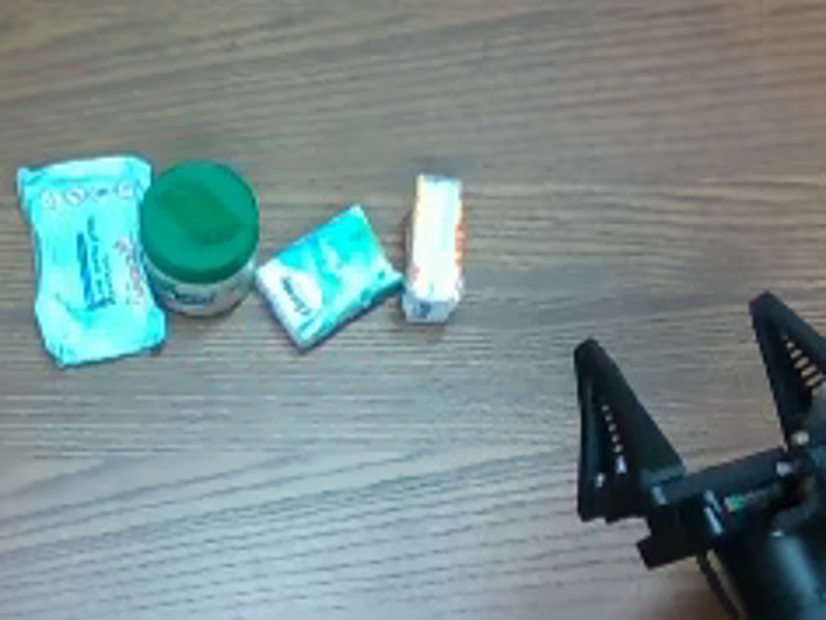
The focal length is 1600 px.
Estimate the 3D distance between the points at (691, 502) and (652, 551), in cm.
4.5
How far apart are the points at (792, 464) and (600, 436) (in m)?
0.09
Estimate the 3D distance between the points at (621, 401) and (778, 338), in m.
0.11
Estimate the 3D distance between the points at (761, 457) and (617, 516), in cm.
6.6
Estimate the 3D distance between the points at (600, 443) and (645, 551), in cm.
5.2
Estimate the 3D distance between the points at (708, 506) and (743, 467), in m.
0.03
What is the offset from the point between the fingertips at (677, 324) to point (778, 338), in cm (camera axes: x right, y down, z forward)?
5.1, 0.7, 1.1
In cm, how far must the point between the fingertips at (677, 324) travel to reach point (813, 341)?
6.1
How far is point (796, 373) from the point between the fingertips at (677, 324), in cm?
6.6
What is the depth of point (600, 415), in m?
0.73
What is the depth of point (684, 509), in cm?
67.9
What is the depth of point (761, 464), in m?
0.68
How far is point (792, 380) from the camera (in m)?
0.76
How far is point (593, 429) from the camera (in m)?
0.73
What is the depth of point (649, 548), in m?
0.71
